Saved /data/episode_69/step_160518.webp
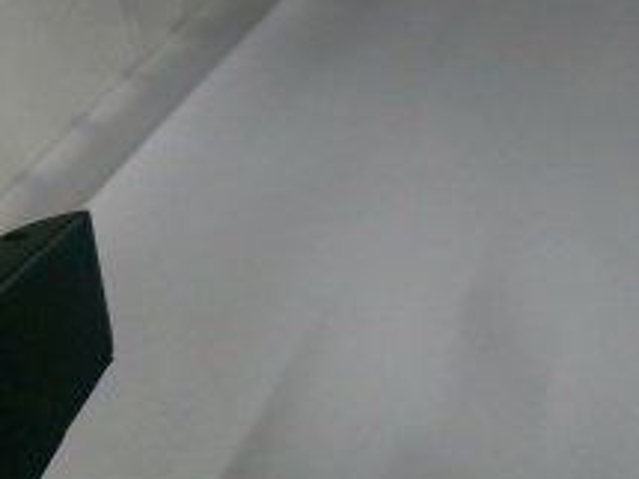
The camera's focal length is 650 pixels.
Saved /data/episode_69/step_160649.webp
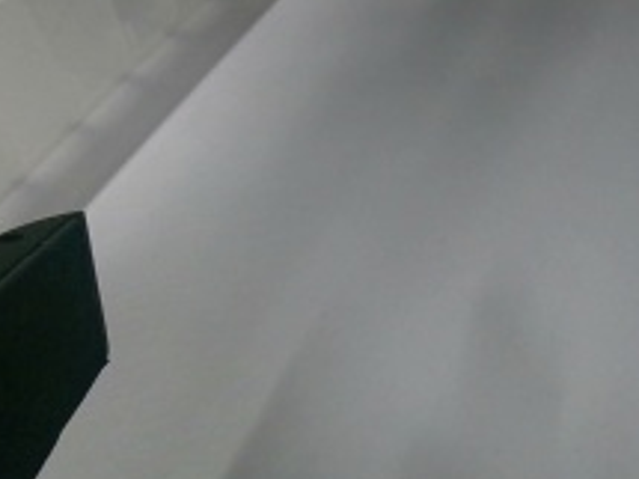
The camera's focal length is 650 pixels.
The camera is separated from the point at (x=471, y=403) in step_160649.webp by 13.7 centimetres.
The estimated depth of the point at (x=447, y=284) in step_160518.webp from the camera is 15.8 centimetres.
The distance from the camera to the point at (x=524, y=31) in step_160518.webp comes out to 21.7 centimetres.
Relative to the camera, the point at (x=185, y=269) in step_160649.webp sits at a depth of 16.7 centimetres.
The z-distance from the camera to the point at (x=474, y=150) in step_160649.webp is 18.3 centimetres.
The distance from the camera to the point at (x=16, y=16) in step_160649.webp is 16.2 centimetres.
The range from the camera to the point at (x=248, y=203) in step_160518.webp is 17.9 centimetres.
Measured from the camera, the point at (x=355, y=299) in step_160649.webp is 15.7 centimetres away.
